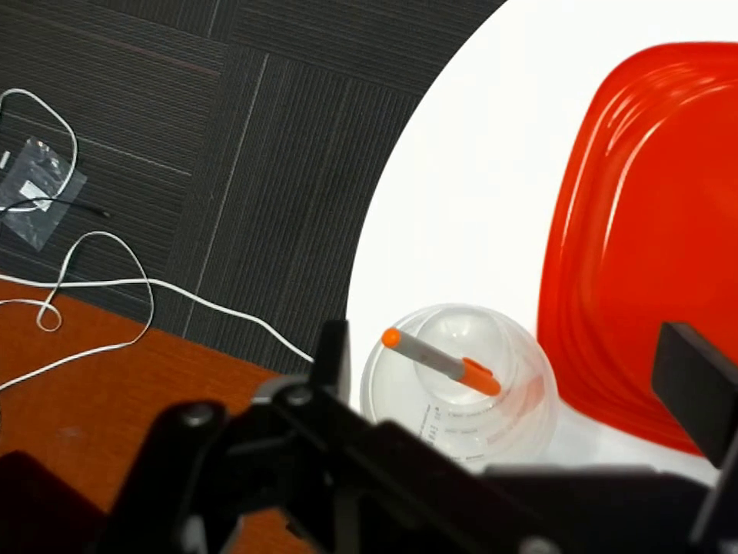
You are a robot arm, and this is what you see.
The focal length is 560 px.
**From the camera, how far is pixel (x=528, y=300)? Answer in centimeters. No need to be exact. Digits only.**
37

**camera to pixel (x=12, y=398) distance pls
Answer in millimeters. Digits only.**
1306

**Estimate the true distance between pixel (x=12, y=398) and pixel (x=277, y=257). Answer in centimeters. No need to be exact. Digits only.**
70

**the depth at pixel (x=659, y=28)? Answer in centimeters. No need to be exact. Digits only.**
34

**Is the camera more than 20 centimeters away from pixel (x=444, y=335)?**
yes

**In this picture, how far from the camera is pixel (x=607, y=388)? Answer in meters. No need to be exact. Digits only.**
0.34

